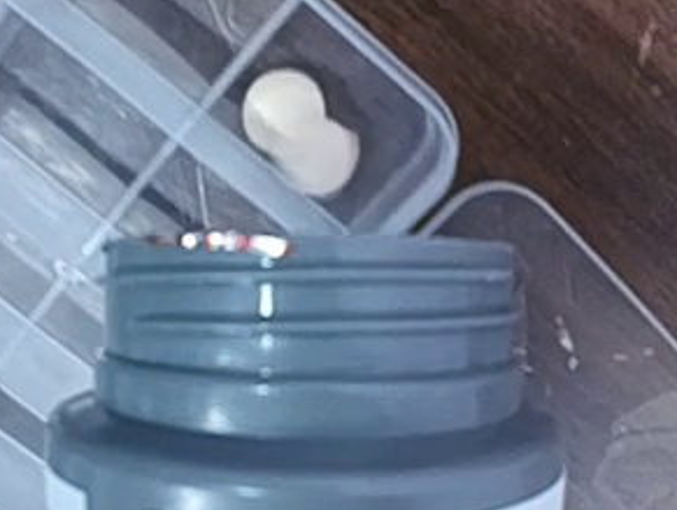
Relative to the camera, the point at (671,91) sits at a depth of 12.0 cm.
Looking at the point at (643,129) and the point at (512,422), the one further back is the point at (643,129).
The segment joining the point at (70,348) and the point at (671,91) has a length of 11.1 cm.
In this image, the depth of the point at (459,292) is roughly 6.2 cm.
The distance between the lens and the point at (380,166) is 12.3 cm.
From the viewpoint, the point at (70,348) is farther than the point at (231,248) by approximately 7.4 cm.
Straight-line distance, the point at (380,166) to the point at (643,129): 4.4 cm.
